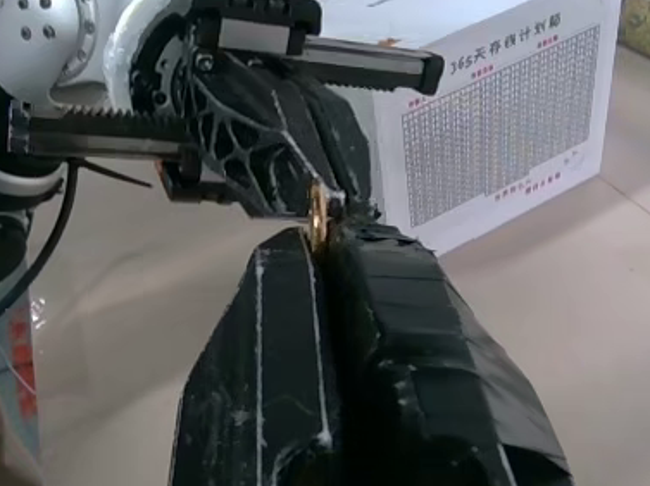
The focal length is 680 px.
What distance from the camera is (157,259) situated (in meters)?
0.453

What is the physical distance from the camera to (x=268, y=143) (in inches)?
5.41

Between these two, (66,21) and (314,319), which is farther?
(66,21)

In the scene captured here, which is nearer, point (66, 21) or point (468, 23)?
point (66, 21)

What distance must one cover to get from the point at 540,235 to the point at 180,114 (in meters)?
0.304

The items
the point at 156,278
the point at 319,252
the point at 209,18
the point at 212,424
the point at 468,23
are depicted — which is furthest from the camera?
the point at 156,278

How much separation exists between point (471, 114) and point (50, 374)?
0.280 meters

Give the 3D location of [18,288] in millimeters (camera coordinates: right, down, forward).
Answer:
(-166, 25, 354)

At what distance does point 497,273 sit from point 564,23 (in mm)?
143

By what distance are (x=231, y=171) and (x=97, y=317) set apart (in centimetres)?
30.1

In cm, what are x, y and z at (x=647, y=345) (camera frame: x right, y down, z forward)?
(16.0, 5.1, 36.5)

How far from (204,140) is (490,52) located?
0.752 ft

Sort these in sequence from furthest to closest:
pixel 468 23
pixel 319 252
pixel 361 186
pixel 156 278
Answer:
pixel 156 278
pixel 468 23
pixel 361 186
pixel 319 252

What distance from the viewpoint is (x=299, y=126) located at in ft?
0.456

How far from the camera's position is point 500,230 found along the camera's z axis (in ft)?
1.427

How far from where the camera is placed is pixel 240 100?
153 millimetres

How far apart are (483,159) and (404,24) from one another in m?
0.087

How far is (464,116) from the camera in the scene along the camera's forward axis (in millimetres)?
363

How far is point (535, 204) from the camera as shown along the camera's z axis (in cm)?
42.3

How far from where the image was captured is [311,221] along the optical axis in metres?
0.094

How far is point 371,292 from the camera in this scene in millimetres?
72

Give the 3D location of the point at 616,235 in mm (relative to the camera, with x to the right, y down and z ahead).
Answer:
(169, -5, 423)

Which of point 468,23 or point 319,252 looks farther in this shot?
point 468,23
